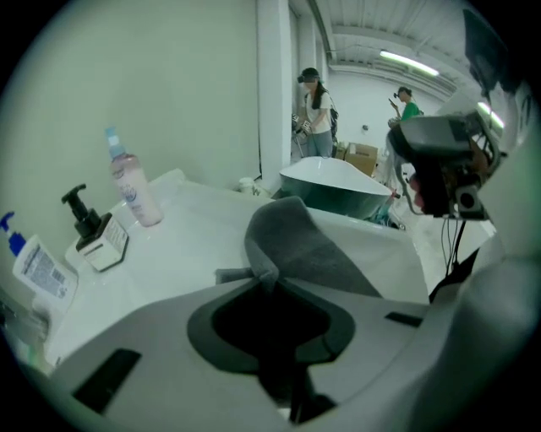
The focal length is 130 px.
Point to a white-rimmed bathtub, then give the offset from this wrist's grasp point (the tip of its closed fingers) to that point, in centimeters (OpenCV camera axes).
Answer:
[335, 178], offset (69.2, -45.1, 112.0)

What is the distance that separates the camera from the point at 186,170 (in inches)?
19.23

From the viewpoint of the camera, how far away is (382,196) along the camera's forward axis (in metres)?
0.459

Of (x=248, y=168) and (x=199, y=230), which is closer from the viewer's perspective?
(x=199, y=230)

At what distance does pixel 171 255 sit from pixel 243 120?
2.758ft

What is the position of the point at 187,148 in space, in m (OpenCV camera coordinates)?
(-0.345, -0.287, 0.454)

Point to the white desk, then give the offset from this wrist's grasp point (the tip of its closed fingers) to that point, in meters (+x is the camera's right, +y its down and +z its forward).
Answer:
[204, 245], offset (-0.101, -0.011, 0.063)

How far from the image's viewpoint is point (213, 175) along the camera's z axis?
0.640 metres

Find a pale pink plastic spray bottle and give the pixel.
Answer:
[133, 191]

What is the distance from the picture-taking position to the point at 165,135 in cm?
35.0

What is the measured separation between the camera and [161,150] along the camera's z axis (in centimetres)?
35.9

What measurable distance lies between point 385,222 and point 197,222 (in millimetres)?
1667

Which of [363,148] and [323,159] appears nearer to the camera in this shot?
[323,159]

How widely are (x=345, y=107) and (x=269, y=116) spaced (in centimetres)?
307.2

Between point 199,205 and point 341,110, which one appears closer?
point 199,205

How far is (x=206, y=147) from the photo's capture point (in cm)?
54.0

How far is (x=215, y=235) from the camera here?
0.599 feet

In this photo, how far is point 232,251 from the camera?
159 mm

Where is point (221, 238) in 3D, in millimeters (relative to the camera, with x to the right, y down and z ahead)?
(-68, 32, 178)

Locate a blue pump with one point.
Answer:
(38, 267)

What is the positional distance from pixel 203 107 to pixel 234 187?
48.5 centimetres
